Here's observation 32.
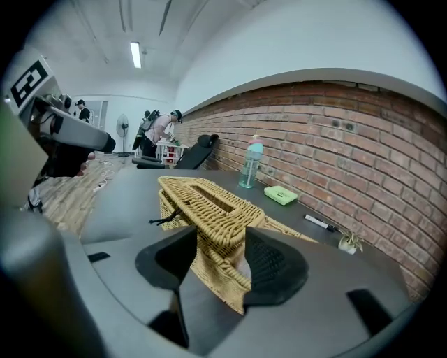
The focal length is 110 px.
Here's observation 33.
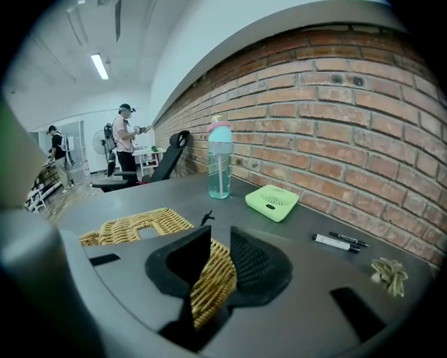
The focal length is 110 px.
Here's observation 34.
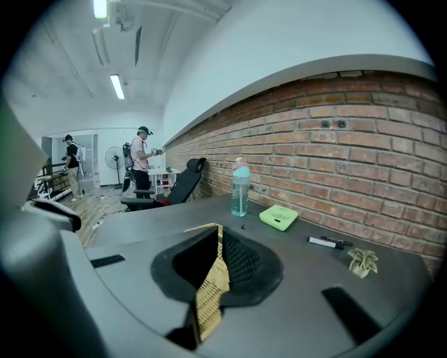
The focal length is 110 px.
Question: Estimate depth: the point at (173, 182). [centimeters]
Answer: Roughly 195.4cm from the viewpoint.

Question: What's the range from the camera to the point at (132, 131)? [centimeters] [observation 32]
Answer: Close to 302.5cm.

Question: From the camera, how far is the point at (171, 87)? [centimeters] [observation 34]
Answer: 230.1cm, roughly.

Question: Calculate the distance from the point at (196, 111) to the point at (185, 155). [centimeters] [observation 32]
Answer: Close to 105.0cm.

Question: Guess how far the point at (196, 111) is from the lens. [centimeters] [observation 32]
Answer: Around 175.1cm.

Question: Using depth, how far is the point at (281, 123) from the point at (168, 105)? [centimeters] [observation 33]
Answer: Looks like 154.9cm.

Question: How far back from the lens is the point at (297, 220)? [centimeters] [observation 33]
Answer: It's about 26.4cm away.

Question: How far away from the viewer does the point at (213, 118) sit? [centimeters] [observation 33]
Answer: The point at (213, 118) sits about 30.3cm away.

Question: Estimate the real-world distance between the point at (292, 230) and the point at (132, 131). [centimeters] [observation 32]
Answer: Somewhere around 484.7cm.

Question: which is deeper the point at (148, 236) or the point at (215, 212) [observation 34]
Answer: The point at (215, 212) lies farther out.

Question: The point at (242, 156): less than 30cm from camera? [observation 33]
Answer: no

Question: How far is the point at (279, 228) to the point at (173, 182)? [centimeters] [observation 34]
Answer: The distance is about 200.4cm.

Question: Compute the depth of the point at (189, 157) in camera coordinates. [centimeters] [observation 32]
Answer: I'd say 119.8cm.

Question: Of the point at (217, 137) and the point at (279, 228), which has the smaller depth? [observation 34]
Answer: That's the point at (279, 228).

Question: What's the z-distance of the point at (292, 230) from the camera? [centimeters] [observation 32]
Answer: 15.0cm, roughly.

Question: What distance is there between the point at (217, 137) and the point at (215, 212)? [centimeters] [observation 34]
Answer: 71.5cm

